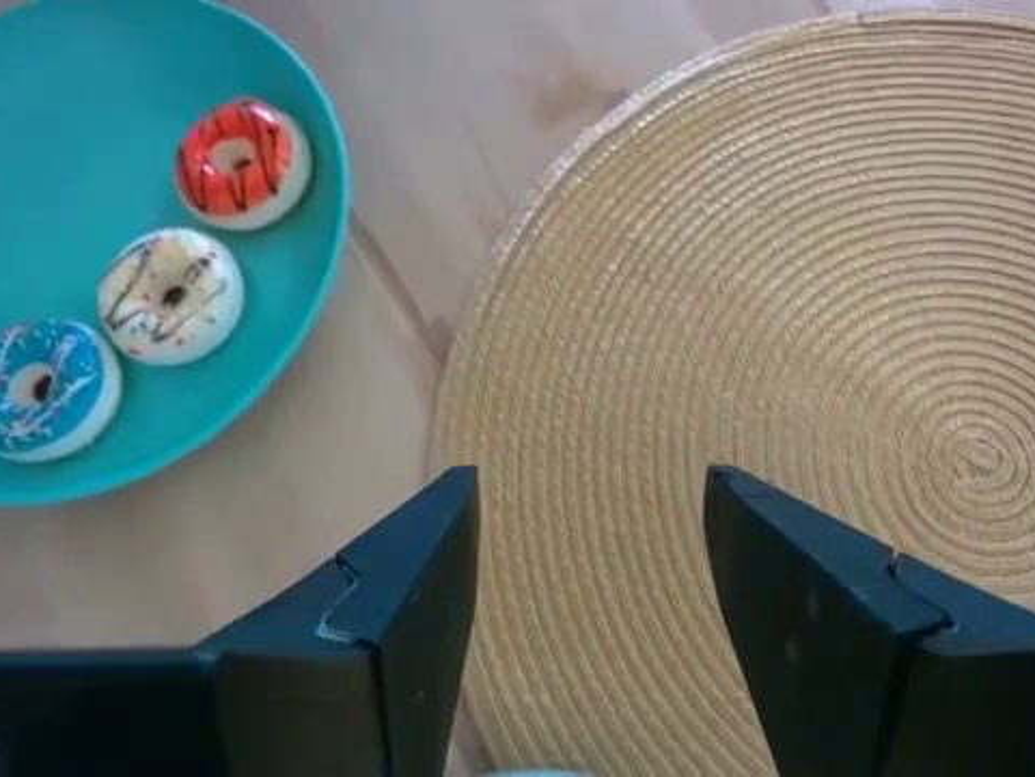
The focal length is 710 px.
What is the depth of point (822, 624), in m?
0.073
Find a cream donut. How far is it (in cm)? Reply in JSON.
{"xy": [171, 292], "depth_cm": 23.6}
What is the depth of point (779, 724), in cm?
8.4
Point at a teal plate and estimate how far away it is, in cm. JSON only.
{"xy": [18, 137], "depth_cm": 27.3}
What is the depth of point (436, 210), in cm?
26.5
